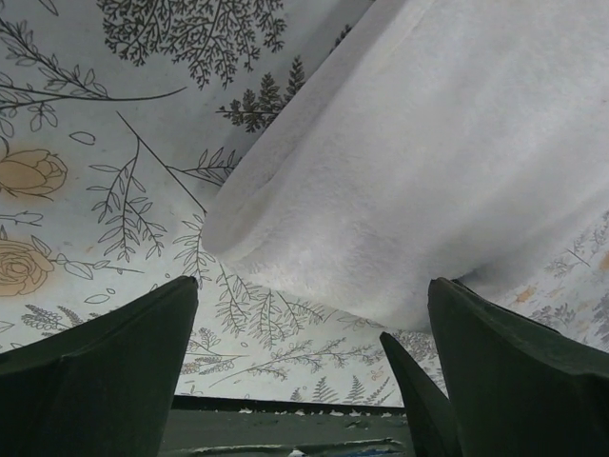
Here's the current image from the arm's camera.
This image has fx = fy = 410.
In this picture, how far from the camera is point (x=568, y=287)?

14.7 in.

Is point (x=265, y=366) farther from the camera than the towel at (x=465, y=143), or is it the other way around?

Point (x=265, y=366).

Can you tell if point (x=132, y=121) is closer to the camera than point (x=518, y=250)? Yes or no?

Yes.

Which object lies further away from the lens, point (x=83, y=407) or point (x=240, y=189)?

Point (x=240, y=189).

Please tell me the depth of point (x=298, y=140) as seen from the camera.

6.0 in.

